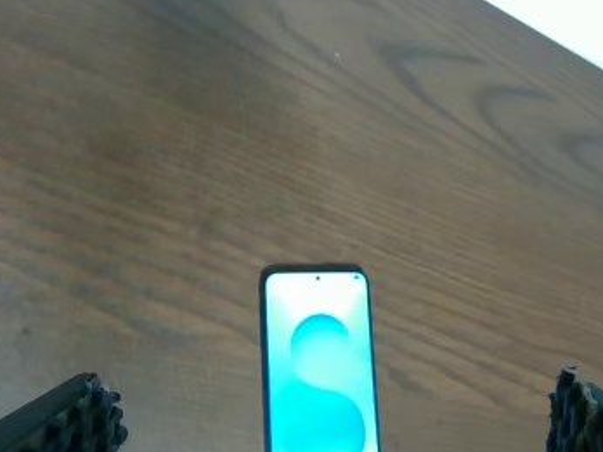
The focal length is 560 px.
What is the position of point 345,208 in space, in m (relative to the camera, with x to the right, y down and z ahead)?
(0.032, -0.012, 0.394)

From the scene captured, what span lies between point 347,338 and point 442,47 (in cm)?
26.1

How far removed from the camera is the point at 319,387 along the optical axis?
13.77 inches

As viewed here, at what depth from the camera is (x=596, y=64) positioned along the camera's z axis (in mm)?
553

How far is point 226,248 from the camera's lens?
1.155ft

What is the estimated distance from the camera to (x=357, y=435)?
0.353m

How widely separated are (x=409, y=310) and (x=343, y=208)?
0.087m

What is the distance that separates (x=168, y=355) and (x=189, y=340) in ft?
0.047

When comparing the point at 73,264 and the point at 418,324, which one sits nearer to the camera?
the point at 73,264

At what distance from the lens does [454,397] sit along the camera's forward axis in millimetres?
400

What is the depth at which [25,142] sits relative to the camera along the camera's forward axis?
0.317 metres

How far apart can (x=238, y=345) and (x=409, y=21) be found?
29.4cm

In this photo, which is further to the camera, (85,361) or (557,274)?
(557,274)

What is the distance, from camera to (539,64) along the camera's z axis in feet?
1.692

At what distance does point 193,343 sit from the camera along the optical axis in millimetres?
333

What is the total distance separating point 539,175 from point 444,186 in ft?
0.361

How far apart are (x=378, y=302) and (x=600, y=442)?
30.9 centimetres

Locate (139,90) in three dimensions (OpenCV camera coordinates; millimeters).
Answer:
(-99, -83, 350)

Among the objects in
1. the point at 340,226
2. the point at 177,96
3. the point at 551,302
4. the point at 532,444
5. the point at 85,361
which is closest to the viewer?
the point at 85,361

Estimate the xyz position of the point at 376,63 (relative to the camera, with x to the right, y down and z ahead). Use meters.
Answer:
(0.059, -0.127, 0.431)

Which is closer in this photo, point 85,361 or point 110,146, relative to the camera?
point 85,361

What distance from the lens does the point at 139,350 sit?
320mm

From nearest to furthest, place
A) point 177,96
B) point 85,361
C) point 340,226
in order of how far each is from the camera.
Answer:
point 85,361, point 177,96, point 340,226
